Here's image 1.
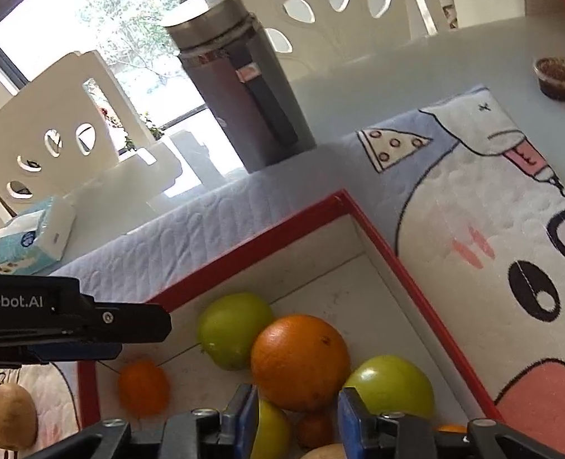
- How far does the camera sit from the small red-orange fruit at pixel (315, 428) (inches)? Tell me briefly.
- About 8.5 inches from the camera.
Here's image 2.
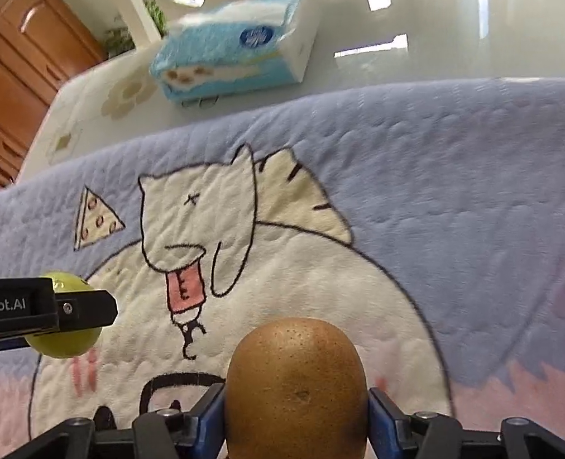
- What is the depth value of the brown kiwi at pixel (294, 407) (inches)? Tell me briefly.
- Around 4.0 inches.
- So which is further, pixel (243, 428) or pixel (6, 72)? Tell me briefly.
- The farther one is pixel (6, 72).
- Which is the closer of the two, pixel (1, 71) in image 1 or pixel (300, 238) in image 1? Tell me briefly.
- Pixel (300, 238) in image 1 is closer.
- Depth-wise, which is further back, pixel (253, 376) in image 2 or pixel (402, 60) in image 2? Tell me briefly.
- Pixel (402, 60) in image 2 lies farther out.
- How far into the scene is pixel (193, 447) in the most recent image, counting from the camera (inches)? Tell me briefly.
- Looks like 3.3 inches.
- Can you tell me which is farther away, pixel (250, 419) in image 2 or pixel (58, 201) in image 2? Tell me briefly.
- Pixel (58, 201) in image 2, by depth.
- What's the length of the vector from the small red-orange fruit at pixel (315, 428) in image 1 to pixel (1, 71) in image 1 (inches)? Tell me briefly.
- Approximately 79.6 inches.
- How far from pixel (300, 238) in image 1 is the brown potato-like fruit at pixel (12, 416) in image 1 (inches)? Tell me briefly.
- Around 12.0 inches, point to point.
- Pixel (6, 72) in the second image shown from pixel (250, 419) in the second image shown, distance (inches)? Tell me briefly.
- Somewhere around 59.3 inches.
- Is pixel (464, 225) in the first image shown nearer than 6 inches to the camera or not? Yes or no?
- no
